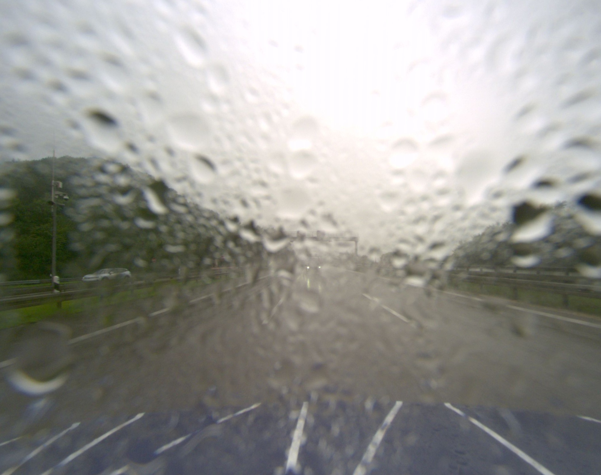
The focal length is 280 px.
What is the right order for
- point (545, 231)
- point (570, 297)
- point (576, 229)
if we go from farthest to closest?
point (545, 231)
point (576, 229)
point (570, 297)

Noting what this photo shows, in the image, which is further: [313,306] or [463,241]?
[463,241]

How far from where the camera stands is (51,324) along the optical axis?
8.35 m

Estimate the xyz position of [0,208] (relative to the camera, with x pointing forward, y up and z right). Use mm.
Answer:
(67554, 6484, -70567)

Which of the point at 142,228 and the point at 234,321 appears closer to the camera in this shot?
the point at 234,321

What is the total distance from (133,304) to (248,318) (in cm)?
720

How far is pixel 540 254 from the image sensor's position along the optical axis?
47.4 metres

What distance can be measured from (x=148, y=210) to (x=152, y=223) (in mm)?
4043

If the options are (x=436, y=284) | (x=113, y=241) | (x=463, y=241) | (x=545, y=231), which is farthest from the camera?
(x=113, y=241)

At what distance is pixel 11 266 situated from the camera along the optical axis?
176ft

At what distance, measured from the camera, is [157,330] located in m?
7.02

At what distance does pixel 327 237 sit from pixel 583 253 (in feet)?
133

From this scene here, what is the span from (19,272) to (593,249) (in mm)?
98728

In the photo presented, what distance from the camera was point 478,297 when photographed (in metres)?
11.2

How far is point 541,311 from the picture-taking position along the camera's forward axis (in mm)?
8092

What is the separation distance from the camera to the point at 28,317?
32.7ft

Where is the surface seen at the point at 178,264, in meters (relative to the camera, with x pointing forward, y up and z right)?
(53.35, -5.38, -23.36)

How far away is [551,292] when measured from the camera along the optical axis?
7892 millimetres

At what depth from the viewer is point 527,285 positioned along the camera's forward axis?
1052 centimetres

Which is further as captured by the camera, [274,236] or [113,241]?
[113,241]

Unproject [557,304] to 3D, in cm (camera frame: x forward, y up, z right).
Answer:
(851, -215, 830)

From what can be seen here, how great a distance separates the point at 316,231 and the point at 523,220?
3970cm

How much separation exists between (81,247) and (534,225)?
99.9 m
